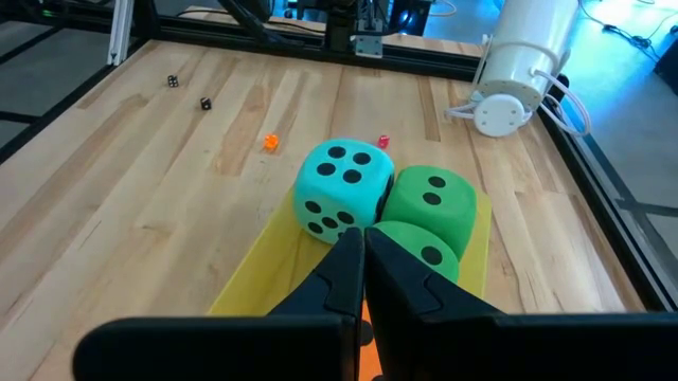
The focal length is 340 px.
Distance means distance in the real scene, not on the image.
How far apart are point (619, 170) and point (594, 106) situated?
0.751m

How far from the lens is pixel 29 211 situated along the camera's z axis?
36.1cm

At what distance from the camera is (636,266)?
0.368 m

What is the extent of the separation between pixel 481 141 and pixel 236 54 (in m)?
0.460

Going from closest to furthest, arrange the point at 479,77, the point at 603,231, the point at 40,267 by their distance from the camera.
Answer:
the point at 40,267
the point at 603,231
the point at 479,77

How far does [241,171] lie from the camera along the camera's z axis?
43.2 centimetres

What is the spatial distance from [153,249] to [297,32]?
0.519 metres

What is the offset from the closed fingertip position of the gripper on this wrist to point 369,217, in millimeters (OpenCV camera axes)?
(18, 5, 196)

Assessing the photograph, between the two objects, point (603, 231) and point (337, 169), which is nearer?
point (337, 169)

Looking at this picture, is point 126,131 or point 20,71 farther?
point 20,71

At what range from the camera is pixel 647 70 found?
3.071 meters

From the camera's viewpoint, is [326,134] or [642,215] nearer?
[326,134]

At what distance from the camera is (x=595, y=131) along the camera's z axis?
228.5 centimetres

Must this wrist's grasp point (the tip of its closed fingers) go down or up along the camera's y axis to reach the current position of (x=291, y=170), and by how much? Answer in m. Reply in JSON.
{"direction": "up", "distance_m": 0.044}

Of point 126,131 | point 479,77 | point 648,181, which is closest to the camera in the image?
point 126,131

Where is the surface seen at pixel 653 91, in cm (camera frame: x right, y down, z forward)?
(254.9, -79.8, 276.9)

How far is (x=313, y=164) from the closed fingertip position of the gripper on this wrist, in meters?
0.223

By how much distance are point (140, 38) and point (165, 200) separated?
435 millimetres

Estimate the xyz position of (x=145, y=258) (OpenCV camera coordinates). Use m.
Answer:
(-0.185, 0.066, 0.336)

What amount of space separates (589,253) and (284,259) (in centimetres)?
34.3

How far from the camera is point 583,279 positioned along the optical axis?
367 millimetres

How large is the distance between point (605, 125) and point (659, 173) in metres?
0.476

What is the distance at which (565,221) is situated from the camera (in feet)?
1.389

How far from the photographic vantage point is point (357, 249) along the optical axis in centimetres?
8.8

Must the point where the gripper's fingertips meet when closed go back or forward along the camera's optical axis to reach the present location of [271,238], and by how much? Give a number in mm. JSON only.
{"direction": "forward", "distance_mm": 207}

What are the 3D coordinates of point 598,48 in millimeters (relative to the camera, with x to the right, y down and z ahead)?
(2541, -1384, 3336)

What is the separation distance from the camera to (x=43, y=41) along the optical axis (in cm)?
63.8
